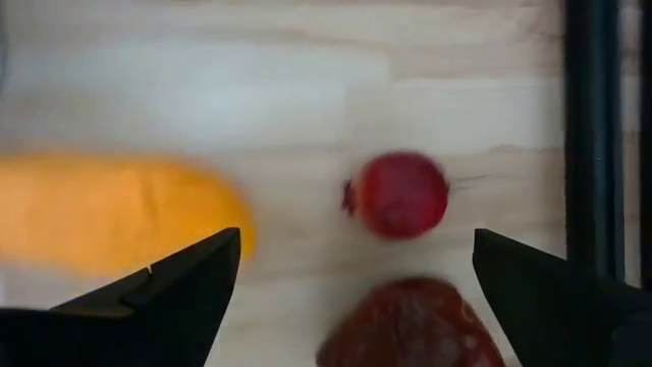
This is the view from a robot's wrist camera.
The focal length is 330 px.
If the black frame rail @ column 590, row 133 is handed over to where the small round red fruit @ column 396, row 194 sits, which way does it travel in the image, right or left?
Answer: Left
Going straight to the black frame rail @ column 590, row 133 from the small round red fruit @ column 396, row 194, does the wrist move toward the image's left or right side?
Answer: Right
